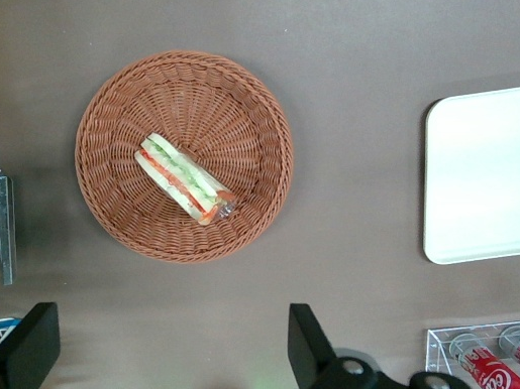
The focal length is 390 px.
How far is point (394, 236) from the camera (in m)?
0.618
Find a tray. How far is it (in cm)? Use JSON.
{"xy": [477, 174], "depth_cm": 58.4}
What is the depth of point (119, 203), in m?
0.575
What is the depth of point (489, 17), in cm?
52.6
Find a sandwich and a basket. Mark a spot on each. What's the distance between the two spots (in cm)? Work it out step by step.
Sandwich: at (183, 177), depth ≈ 49.5 cm
Basket: at (117, 99), depth ≈ 52.2 cm
Offset across the image ≈ 13.8 cm
Depth offset = 52.2 − 49.5 = 2.7 cm
Distance = √(offset across the image² + depth offset²) = √(13.8² + 2.7²) = 14.1 cm
